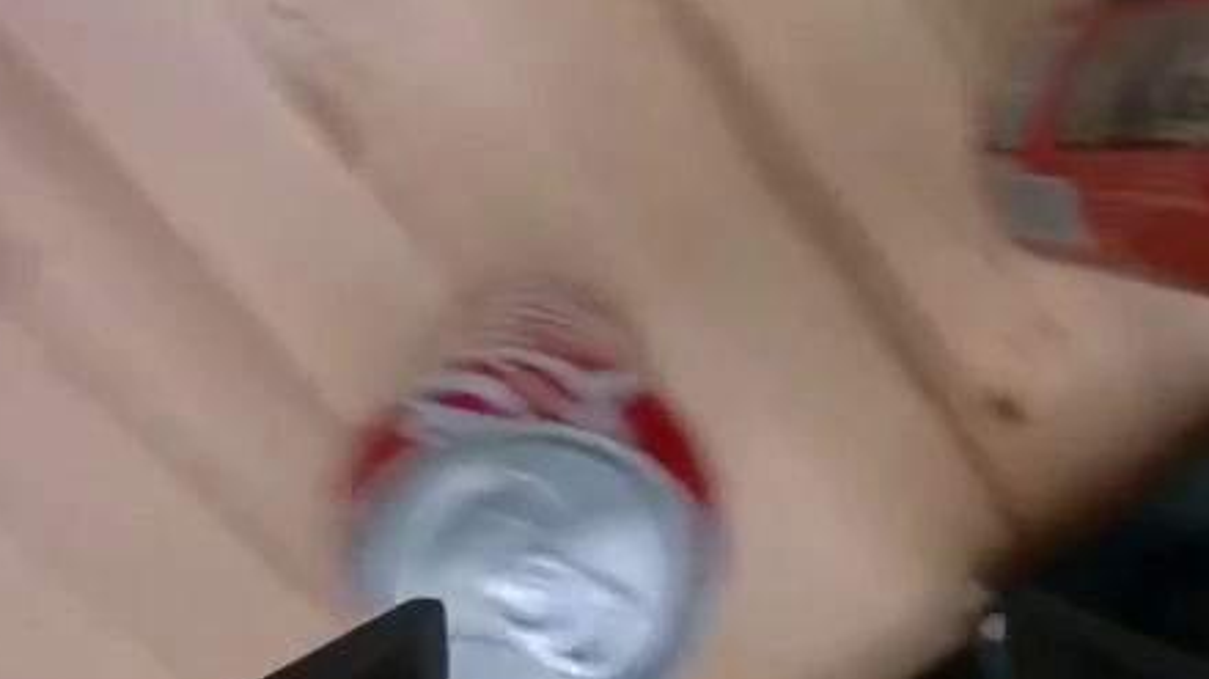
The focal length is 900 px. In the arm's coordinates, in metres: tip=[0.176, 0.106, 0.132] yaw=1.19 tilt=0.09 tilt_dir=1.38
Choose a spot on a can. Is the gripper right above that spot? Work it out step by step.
Can: at (534, 493)
Where the gripper would land: (707, 536)
Gap right in the image: about -0.025 m
Gap up in the image: about 0.009 m
Image right, in the arm's axes = (cos(yaw), sin(yaw)) = (cos(1.19), sin(1.19)) = (0.372, 0.928)
Image up, in the arm's axes = (-sin(yaw), cos(yaw)) = (-0.928, 0.372)
Move = gap right * image right + gap up * image up = -0.025 * (0.372, 0.928) + 0.009 * (-0.928, 0.372) = (-0.018, -0.020) m
Goal = tip + move = (0.176, 0.106) + (-0.018, -0.020) = (0.158, 0.086) m
Distance to move = sqrt((-0.018)^2 + (-0.020)^2) = 0.027 m
Lined up (within 0.02 m)? 0.027 >= 0.02, so no
